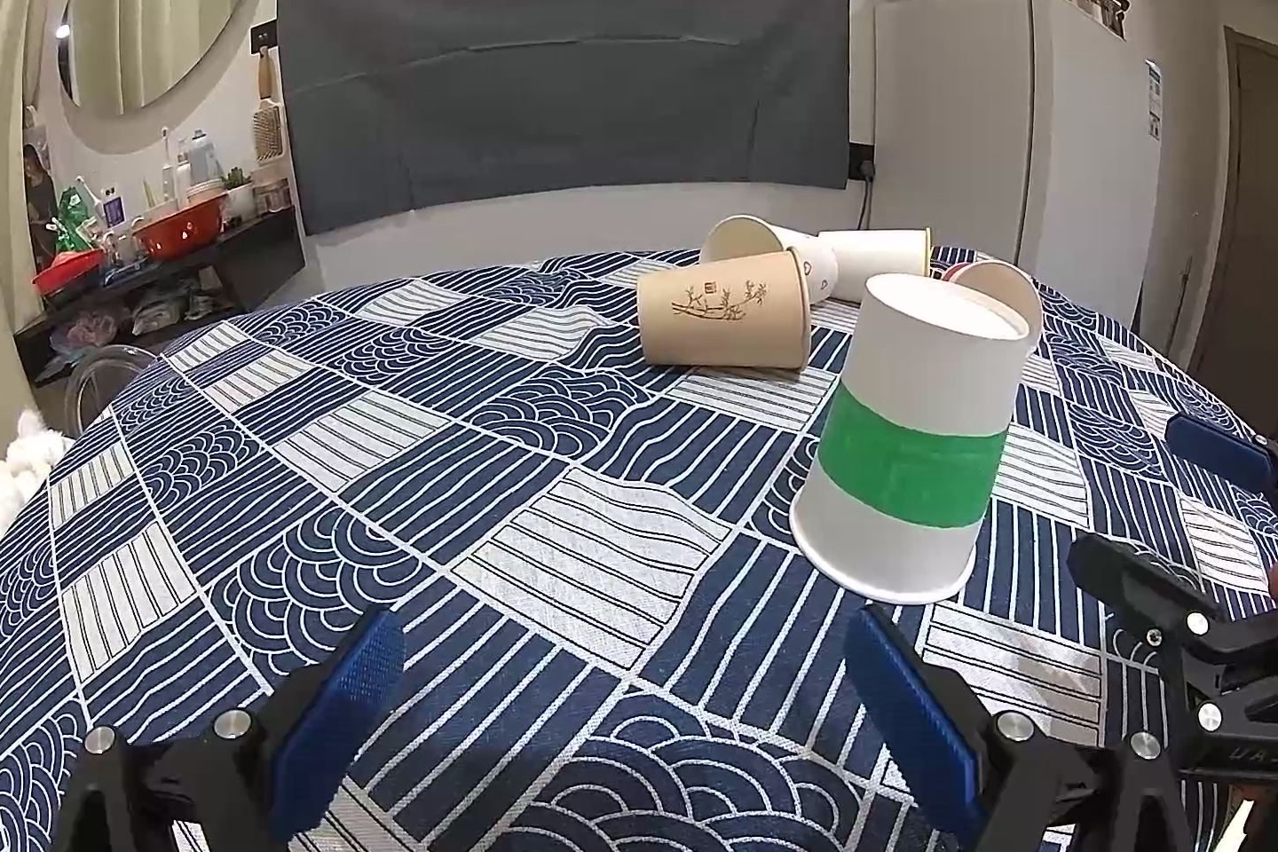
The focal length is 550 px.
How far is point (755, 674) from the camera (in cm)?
14.0
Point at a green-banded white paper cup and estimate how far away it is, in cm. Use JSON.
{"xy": [891, 501], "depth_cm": 14.5}
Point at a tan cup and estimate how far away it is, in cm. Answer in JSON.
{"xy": [723, 313], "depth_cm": 25.9}
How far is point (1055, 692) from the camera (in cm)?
11.8
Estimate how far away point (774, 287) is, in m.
0.252
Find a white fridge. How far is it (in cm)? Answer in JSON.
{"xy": [1014, 117], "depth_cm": 58.6}
